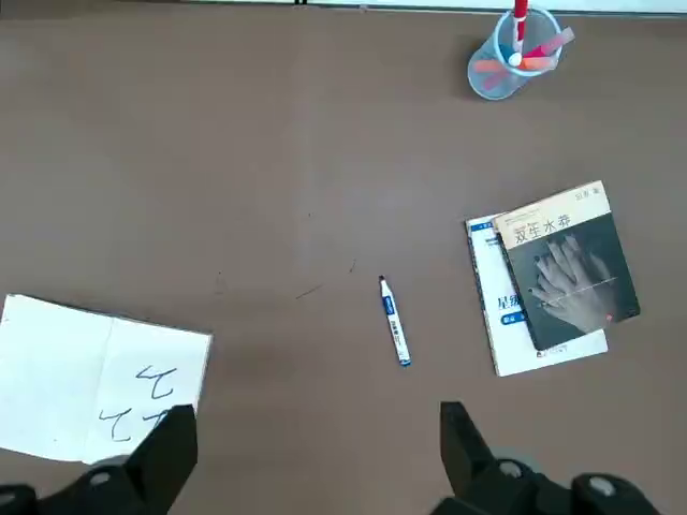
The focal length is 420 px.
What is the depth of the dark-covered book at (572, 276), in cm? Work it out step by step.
Real span ~ 20.8 cm
Endpoints: (546, 198), (591, 332)
Span in pixels = sqrt((591 - 546)**2 + (332 - 198)**2) = 141 px
Depth = focal length * real span / span in pixels = 420 * 20.8 / 141 = 62.0 cm
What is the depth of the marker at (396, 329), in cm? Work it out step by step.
Real span ~ 13.7 cm
Endpoints: (382, 276), (406, 366)
Span in pixels = sqrt((406 - 382)**2 + (366 - 276)**2) = 93 px
Depth = focal length * real span / span in pixels = 420 * 13.7 / 93 = 61.9 cm
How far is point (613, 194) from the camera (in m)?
0.629
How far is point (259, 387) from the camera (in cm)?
60.8
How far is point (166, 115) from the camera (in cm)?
59.1
